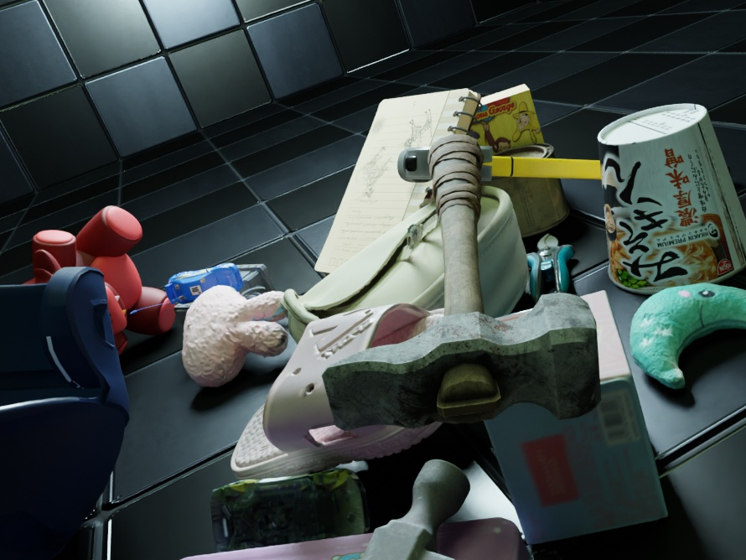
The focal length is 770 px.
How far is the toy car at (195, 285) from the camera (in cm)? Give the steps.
Edges: (165, 294), (240, 273)
Real size ≈ 7.8 cm
Apparent size = √((240 − 165)² + (294 − 273)²) = 78 px
Distance from the camera = focal length × real size ÷ apparent size = 770 × 7.8 ÷ 78 = 77.0 cm
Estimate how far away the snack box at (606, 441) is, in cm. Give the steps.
Edges: (582, 296), (653, 520)
Real size ≈ 13.1 cm
Apparent size = √((653 − 582)² + (520 − 296)²) = 235 px
Distance from the camera = focal length × real size ÷ apparent size = 770 × 13.1 ÷ 235 = 42.9 cm
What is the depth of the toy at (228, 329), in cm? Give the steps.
Edges: (183, 335), (288, 335)
Real size ≈ 9.8 cm
Apparent size = 288 − 183 = 105 px
Distance from the camera = focal length × real size ÷ apparent size = 770 × 9.8 ÷ 105 = 71.9 cm
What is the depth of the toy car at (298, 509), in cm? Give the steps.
Edges: (211, 519), (366, 498)
Real size ≈ 9.4 cm
Apparent size = √((366 − 211)² + (519 − 498)²) = 156 px
Distance from the camera = focal length × real size ÷ apparent size = 770 × 9.4 ÷ 156 = 46.4 cm
